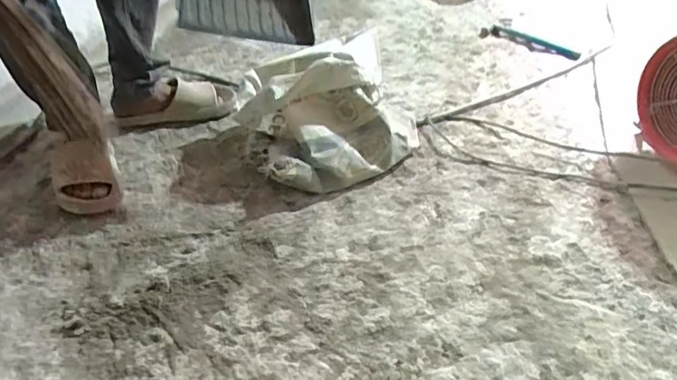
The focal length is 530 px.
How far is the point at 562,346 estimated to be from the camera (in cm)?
85.5

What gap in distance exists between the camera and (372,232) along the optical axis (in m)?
1.030

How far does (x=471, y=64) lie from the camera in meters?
1.560

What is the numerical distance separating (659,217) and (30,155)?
1307 mm

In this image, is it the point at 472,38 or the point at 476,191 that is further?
the point at 472,38

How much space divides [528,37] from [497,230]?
91.8 cm

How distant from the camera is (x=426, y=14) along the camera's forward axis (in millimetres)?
1789

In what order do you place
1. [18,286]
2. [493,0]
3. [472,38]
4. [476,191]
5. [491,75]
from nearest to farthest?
[18,286]
[476,191]
[491,75]
[472,38]
[493,0]

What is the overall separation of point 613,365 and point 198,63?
1.214 metres

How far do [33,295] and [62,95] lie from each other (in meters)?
0.331

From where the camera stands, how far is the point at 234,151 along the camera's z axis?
1.185m

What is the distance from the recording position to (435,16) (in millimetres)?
1737

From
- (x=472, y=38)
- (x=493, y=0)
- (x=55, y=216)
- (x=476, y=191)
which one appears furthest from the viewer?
(x=493, y=0)

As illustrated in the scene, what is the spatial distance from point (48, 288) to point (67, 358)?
5.95 inches

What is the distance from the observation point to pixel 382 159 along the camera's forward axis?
1.161 metres

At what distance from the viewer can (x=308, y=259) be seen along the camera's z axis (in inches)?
37.81

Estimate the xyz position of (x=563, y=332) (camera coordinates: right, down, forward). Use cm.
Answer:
(37.0, 23.5, 87.5)

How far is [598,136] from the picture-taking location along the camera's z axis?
1.299 m

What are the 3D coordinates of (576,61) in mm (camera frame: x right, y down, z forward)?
(704, -381, 1572)

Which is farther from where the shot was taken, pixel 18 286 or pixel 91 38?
pixel 91 38

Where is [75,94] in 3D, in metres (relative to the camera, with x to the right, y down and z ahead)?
(-0.416, -0.152, 0.842)

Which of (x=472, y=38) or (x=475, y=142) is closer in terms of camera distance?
(x=475, y=142)

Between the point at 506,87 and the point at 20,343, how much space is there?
1.261 metres
